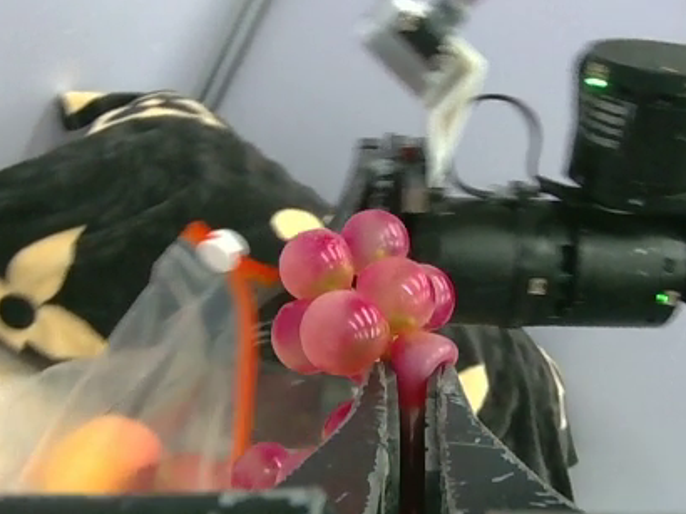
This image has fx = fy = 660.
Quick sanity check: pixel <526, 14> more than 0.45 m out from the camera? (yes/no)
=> yes
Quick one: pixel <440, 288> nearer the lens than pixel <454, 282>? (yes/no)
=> yes
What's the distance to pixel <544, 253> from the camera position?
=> roughly 0.255 m
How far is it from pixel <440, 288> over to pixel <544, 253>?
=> roughly 0.126 m
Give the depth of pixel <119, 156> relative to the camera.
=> roughly 0.589 m
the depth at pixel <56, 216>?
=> roughly 0.536 m
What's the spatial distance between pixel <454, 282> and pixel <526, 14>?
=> roughly 0.598 m
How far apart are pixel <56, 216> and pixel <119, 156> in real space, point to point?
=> roughly 0.083 m
